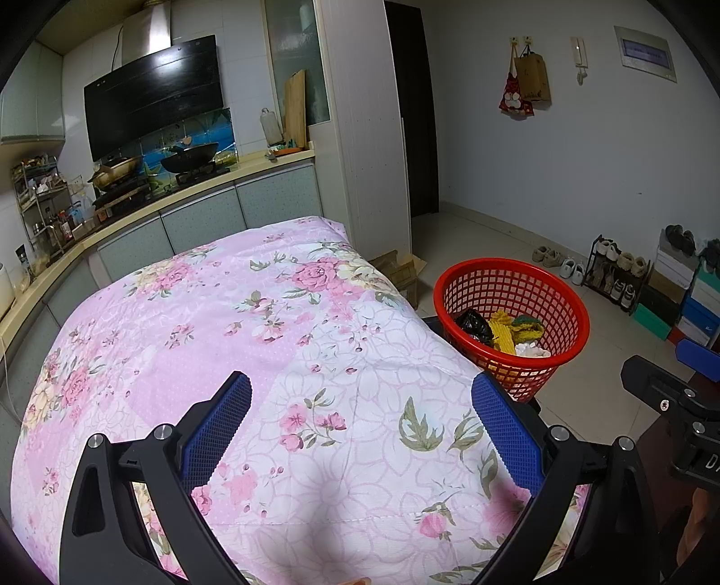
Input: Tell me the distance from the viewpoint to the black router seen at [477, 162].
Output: Can't see any black router
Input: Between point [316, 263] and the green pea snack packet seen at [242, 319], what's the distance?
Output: Not visible
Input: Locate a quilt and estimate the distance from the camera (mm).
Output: [252, 338], 278 millimetres
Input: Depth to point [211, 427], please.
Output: About 74 millimetres
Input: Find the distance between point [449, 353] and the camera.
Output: About 226 millimetres
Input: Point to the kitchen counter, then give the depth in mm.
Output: [149, 207], 888 millimetres
